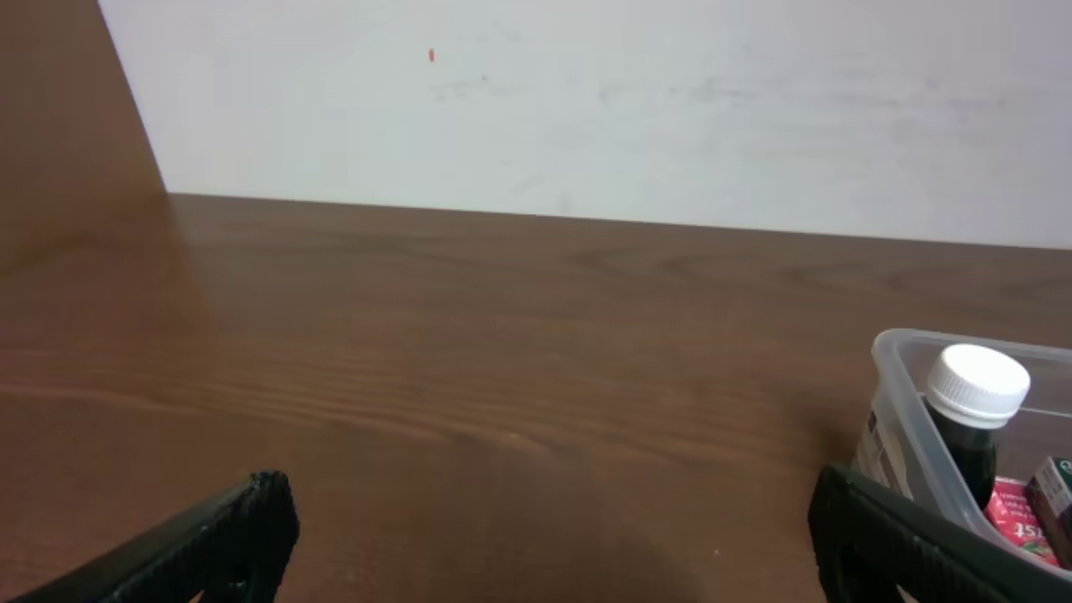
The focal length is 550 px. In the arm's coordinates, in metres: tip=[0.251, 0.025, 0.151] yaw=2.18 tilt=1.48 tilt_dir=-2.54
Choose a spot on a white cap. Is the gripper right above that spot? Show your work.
White cap: at (977, 382)
Where the gripper would land: below the image
Gap right in the image ~ 0.176 m
Gap up in the image ~ 0.103 m
Image right, in the arm's axes = (cos(yaw), sin(yaw)) = (cos(2.18), sin(2.18)) = (-0.572, 0.820)
Image up, in the arm's axes = (-sin(yaw), cos(yaw)) = (-0.820, -0.572)
Move = gap right * image right + gap up * image up = 0.176 * (-0.572, 0.820) + 0.103 * (-0.820, -0.572) = (-0.185, 0.085) m
Target = tip + move = (0.251, 0.025) + (-0.185, 0.085) = (0.066, 0.110) m
Distance to move = sqrt((-0.185)**2 + 0.085**2) = 0.204 m
Lined up (within 0.02 m)? 0.204 >= 0.02, so no
